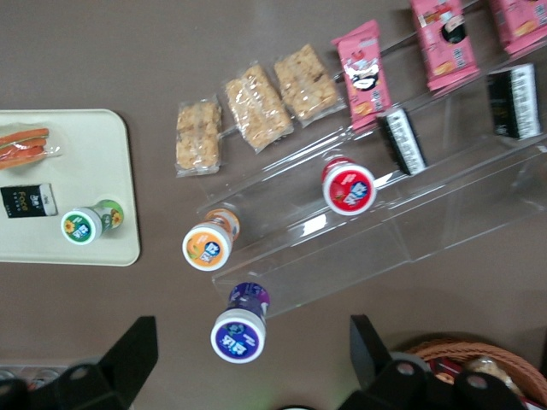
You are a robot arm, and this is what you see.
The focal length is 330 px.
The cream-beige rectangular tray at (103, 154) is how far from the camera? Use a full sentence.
Judging by eye, the cream-beige rectangular tray at (103, 154) is 536 millimetres from the camera.

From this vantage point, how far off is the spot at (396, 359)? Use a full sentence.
The range from the camera to the spot at (396, 359) is 102 millimetres.

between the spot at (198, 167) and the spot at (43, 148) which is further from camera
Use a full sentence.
Depth comparison of the spot at (198, 167) and the spot at (43, 148): the farther is the spot at (43, 148).

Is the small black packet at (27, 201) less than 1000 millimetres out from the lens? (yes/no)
Yes

